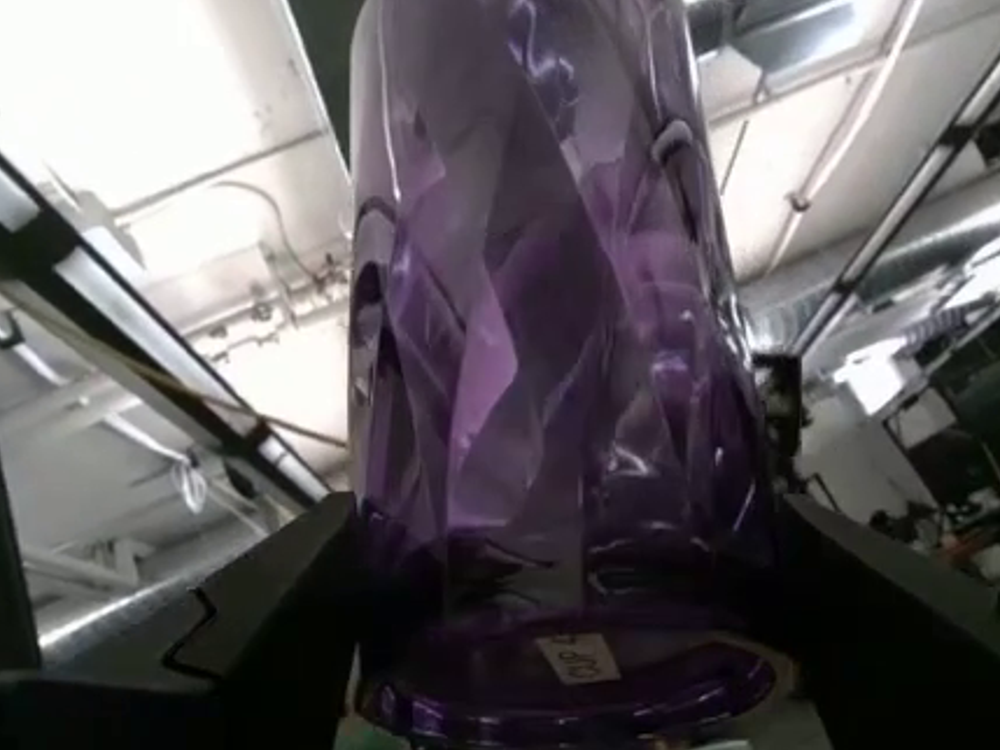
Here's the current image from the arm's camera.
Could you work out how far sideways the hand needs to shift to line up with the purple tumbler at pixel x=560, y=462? 0.5 cm to the left.
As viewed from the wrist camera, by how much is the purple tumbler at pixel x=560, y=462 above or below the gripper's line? 1.7 cm up.
